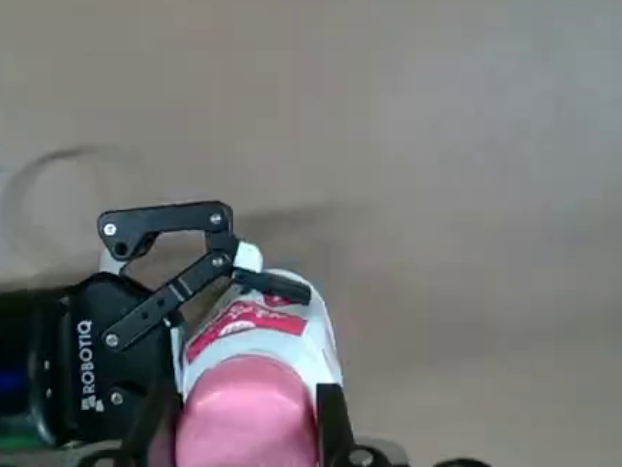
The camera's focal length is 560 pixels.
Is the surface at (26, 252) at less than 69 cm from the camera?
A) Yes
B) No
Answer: A
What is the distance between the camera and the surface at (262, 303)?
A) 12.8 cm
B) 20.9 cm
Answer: B
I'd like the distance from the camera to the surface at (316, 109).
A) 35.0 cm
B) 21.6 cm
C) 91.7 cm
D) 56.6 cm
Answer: A
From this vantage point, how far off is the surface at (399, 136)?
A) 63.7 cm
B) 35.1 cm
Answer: B
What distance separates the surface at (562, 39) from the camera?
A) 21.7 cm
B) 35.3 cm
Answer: B
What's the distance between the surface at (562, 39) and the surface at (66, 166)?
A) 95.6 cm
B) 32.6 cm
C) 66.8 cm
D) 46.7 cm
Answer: B
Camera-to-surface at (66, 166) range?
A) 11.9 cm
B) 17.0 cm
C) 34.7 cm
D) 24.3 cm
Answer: C
